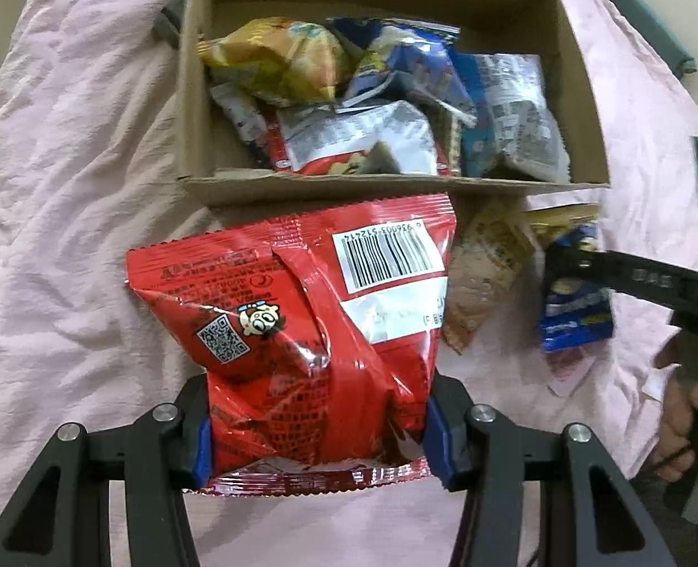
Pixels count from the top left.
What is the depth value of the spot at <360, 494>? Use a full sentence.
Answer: From the look of it, the spot at <360, 494> is 17.2 centimetres from the camera.
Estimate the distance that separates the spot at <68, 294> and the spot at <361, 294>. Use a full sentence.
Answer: The spot at <68, 294> and the spot at <361, 294> sit about 18.4 centimetres from each other.
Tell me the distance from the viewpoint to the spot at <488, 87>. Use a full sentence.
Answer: From the look of it, the spot at <488, 87> is 20.7 centimetres from the camera.
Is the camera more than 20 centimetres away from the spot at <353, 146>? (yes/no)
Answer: no
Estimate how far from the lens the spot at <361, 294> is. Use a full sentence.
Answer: In this image, the depth of the spot at <361, 294> is roughly 9.0 centimetres.
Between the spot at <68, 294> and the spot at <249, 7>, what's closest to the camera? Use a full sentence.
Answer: Between the spot at <68, 294> and the spot at <249, 7>, the lens is nearest to the spot at <68, 294>.
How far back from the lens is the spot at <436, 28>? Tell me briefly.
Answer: The spot at <436, 28> is at a depth of 20.8 centimetres.
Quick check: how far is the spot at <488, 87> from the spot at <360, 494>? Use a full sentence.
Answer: The 3D distance between the spot at <488, 87> and the spot at <360, 494> comes to 27.9 centimetres.
